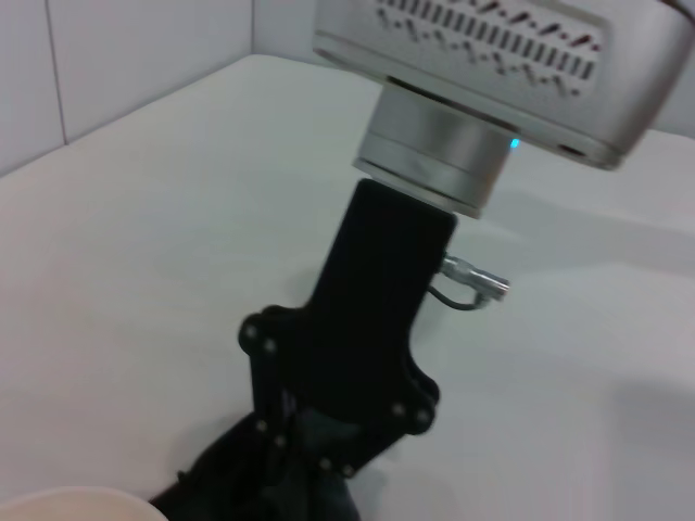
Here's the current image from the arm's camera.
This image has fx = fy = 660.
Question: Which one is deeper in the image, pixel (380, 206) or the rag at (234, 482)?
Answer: Between the rag at (234, 482) and pixel (380, 206), the one lying at greater depth is the rag at (234, 482).

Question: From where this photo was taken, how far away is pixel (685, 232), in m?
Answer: Pixel (685, 232) sits 0.591 m from the camera.

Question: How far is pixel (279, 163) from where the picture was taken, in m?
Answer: Pixel (279, 163) appears at a camera distance of 0.630 m.

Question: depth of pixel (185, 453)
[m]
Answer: The range from the camera to pixel (185, 453) is 0.334 m.

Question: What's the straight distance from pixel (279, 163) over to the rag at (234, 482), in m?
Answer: The distance from pixel (279, 163) to the rag at (234, 482) is 0.396 m.

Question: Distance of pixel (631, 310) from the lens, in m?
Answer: The range from the camera to pixel (631, 310) is 0.479 m.

